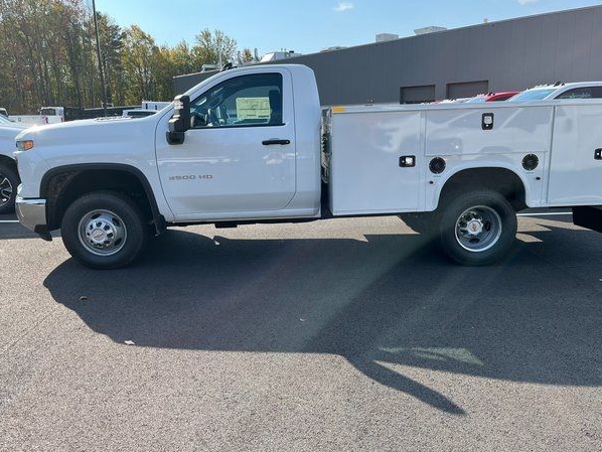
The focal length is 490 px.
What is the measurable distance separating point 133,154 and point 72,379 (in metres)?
2.59

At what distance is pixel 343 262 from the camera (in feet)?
19.4

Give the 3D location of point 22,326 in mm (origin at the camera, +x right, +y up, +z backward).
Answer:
(-2383, -862, -4232)

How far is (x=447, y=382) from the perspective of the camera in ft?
10.7

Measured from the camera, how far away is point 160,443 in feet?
8.89

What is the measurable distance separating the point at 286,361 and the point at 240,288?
1.62 metres

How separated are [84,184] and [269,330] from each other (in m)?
3.03

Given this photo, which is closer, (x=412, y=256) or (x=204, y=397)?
(x=204, y=397)

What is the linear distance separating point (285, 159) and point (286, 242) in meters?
1.88

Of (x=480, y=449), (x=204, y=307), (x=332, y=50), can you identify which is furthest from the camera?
(x=332, y=50)

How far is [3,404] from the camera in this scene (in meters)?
3.09

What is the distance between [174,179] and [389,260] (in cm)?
267

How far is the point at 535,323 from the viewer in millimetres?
4117

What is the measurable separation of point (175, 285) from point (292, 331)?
170 centimetres

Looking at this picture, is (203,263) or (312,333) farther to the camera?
(203,263)

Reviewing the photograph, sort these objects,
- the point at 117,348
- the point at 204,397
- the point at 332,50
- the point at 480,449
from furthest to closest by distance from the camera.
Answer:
the point at 332,50
the point at 117,348
the point at 204,397
the point at 480,449

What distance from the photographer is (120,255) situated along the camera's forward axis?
563 centimetres

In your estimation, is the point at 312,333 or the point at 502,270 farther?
the point at 502,270

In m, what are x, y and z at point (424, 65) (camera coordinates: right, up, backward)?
(5.81, 7.55, -23.20)

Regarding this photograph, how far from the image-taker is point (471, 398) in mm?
3078

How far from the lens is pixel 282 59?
2345 cm

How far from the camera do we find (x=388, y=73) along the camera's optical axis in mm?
25248

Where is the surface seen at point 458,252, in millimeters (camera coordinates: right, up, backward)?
(1768, -294, -5533)
